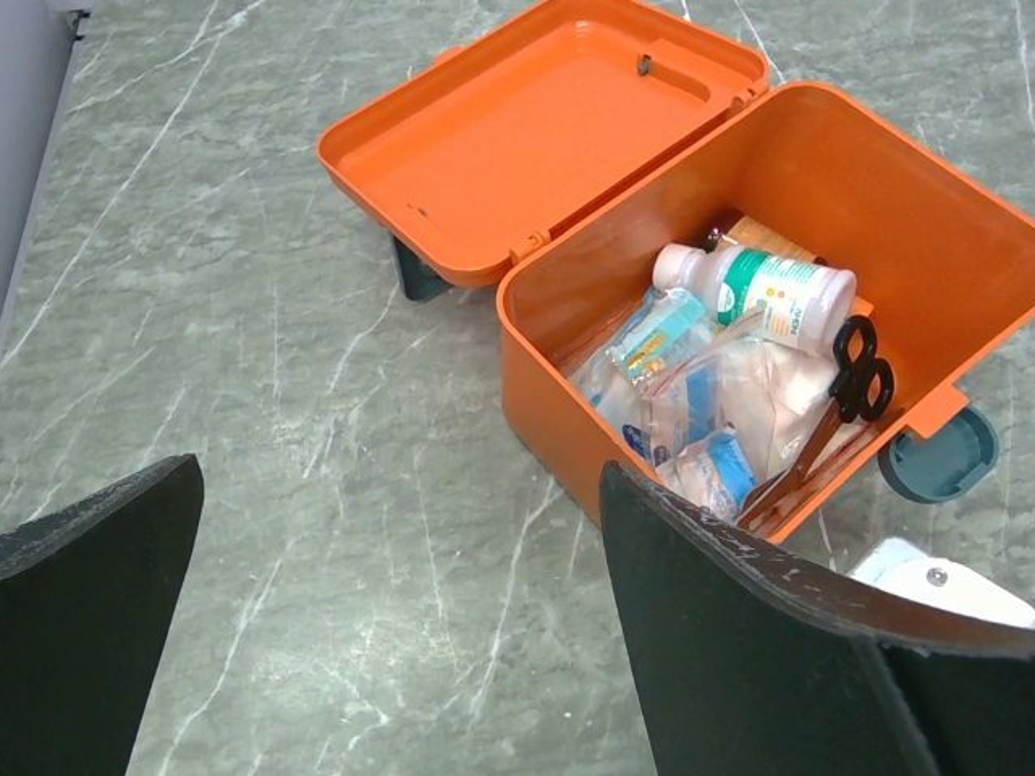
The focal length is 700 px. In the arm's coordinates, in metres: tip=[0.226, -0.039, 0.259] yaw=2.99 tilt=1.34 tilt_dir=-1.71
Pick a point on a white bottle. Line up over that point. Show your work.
White bottle: at (739, 278)
Spot straight below the gripper: (438, 631)
Error right in the picture ≈ 0.161 m
Error up in the picture ≈ 0.169 m
Picture right, in the arm's axes = (cos(yaw), sin(yaw)) = (cos(2.99), sin(2.99)) = (-0.989, 0.151)
Picture up, in the arm's axes = (-sin(yaw), cos(yaw)) = (-0.151, -0.989)
Move = error right · picture right + error up · picture up = 0.161 · (-0.989, 0.151) + 0.169 · (-0.151, -0.989) = (-0.185, -0.143) m
Target = tip + move = (0.226, -0.039) + (-0.185, -0.143) = (0.041, -0.182) m
Distance to move = √((-0.185)² + (-0.143)²) = 0.234 m
Lined up to begin with (within 0.02 m)? 0.234 ≥ 0.02, so no
